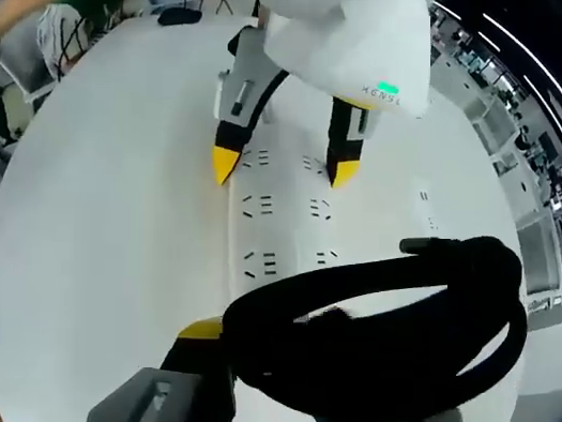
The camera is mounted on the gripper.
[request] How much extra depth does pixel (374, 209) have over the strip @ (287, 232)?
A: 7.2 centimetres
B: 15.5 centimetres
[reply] A
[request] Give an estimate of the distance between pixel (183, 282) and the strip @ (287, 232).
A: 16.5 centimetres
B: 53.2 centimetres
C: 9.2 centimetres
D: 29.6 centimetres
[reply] C
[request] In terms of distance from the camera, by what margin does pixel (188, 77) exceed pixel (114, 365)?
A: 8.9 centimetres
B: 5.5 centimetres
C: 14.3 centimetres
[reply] C
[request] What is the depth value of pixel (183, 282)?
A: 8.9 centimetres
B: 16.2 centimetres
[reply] B
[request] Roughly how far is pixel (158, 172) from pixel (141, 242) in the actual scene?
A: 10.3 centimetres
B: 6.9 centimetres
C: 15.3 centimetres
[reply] B
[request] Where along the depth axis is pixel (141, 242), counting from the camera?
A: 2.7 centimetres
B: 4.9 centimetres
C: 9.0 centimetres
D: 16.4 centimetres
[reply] D
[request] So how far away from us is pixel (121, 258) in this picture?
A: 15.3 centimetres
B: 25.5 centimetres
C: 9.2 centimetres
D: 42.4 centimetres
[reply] A
